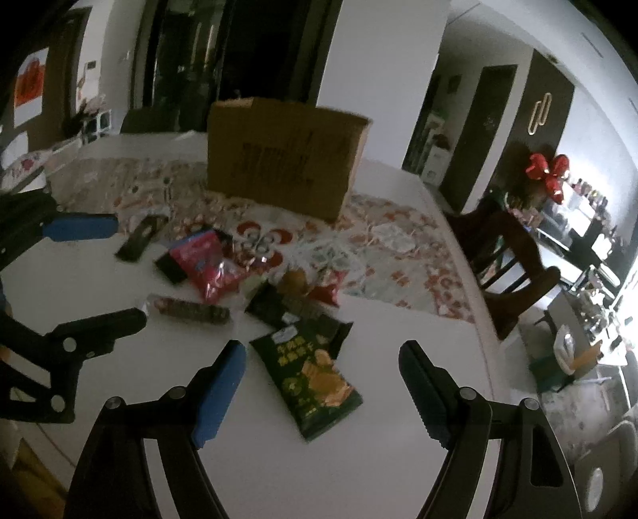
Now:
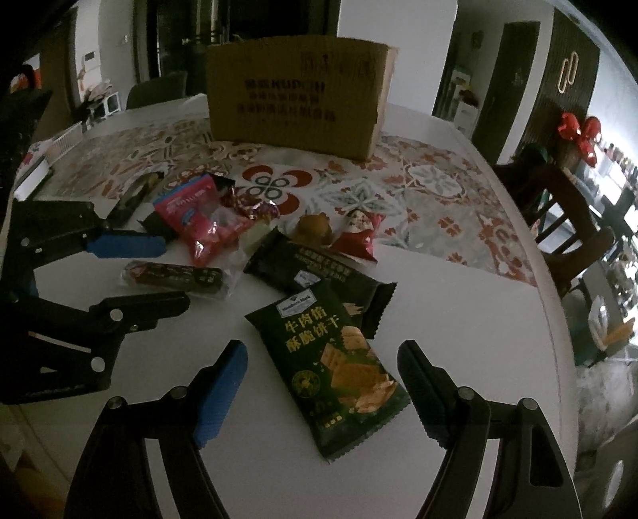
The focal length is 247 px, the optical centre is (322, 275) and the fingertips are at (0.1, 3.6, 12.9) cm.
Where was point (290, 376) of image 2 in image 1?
[280, 381]
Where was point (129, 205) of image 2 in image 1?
[139, 243]
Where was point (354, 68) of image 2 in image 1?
[333, 146]
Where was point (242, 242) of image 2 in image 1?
[241, 289]
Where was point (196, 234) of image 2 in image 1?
[207, 279]
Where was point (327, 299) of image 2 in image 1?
[305, 332]
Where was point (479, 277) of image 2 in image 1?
[422, 317]
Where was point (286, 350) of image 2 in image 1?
[278, 365]
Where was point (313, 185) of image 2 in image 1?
[293, 243]
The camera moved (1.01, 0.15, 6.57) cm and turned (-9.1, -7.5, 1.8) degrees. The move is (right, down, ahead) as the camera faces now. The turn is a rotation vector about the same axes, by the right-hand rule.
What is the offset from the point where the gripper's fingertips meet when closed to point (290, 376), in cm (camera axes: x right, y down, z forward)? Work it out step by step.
Match in image 1: (280, 381)
Lens distortion: too large to triangulate
Depth ≈ 11.1 cm
Right of the camera ≈ -1.6 cm
Down from the camera ≈ 4.9 cm
From the fingertips = (right, down, depth) - fingertips = (-1.6, 4.9, 11.1) - (0.1, 3.6, 12.9) = (-1.7, 1.3, -1.8) cm
Between the fingers? yes
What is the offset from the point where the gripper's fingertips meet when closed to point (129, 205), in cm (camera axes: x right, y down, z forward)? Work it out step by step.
Match in image 1: (139, 243)
Lens distortion: too large to triangulate
Depth ≈ 19.0 cm
Right of the camera ≈ -20.1 cm
Down from the camera ≈ -7.2 cm
From the fingertips = (right, down, depth) - fingertips = (-20.1, -7.2, 19.0) - (0.1, 3.6, 12.9) = (-20.2, -10.8, 6.1) cm
Between the fingers? no
